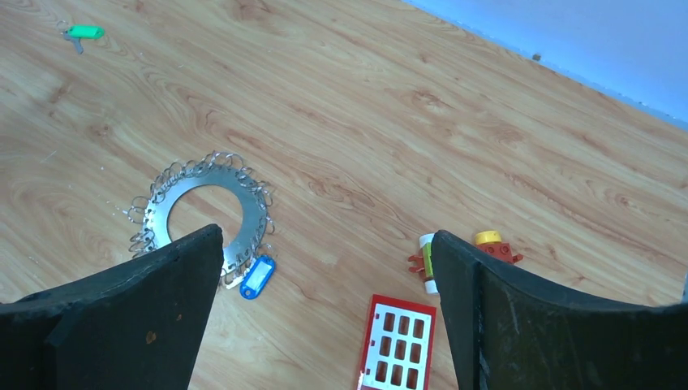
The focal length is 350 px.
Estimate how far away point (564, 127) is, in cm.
46.9
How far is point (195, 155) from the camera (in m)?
0.433
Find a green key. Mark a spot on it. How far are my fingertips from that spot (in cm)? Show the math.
Where the fingertips would meet: at (326, 235), depth ≈ 14.9 cm
Green key: at (79, 32), depth ≈ 50.1 cm
Forward = object depth − fingertip depth = 50.1 − 14.9 = 35.2 cm
Right of the fingertips ≈ -37.3 cm
Down from the fingertips ≈ -25.2 cm
Distance = √(forward² + right² + down²) = √(35.2² + (-37.3)² + (-25.2)²) = 57.1 cm
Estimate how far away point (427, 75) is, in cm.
49.5
